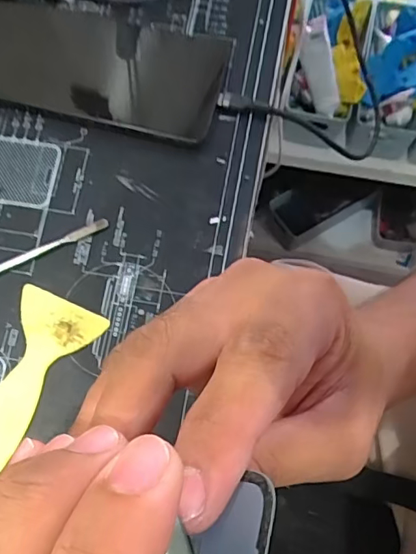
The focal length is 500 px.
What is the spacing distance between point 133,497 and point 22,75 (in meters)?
0.58

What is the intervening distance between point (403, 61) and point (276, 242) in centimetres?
38.0

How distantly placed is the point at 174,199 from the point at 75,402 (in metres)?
0.14

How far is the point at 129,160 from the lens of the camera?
13.64 inches

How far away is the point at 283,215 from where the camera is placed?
1.18 meters

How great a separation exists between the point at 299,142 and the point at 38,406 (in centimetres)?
78.4

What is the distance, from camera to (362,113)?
93.6 centimetres

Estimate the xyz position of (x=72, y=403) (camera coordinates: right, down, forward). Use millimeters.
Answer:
(-79, 73, 276)

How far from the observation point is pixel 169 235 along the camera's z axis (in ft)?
1.07

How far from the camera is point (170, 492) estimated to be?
0.08 metres

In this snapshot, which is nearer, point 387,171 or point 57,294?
point 57,294

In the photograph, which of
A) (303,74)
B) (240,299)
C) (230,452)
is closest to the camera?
(230,452)

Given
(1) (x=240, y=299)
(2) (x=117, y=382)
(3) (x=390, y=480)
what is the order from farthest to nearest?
(3) (x=390, y=480)
(1) (x=240, y=299)
(2) (x=117, y=382)

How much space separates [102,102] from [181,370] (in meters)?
0.52

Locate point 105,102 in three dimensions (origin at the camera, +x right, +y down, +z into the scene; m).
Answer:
(-0.115, -0.178, 0.610)

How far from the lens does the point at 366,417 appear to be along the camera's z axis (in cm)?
16.8

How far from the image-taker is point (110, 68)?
0.57m

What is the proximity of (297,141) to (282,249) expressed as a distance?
28.3 cm

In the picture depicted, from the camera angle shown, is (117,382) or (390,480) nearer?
(117,382)

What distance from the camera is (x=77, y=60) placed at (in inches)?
22.08

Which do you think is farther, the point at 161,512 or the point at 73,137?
the point at 73,137

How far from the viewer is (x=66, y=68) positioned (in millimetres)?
572

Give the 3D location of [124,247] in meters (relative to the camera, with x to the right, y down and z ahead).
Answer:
(-0.053, -0.015, 0.321)
